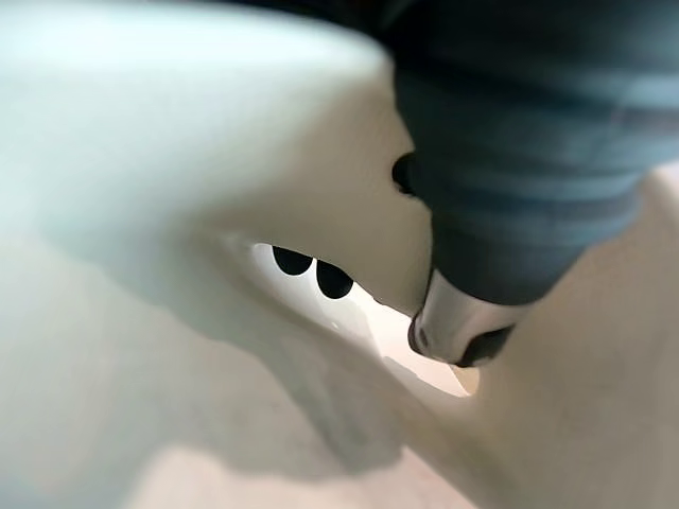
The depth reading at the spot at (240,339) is 146 mm.
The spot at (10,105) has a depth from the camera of 78 mm.
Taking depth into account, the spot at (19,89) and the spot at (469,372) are 166 mm apart.
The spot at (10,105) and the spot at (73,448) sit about 99 mm from each other.
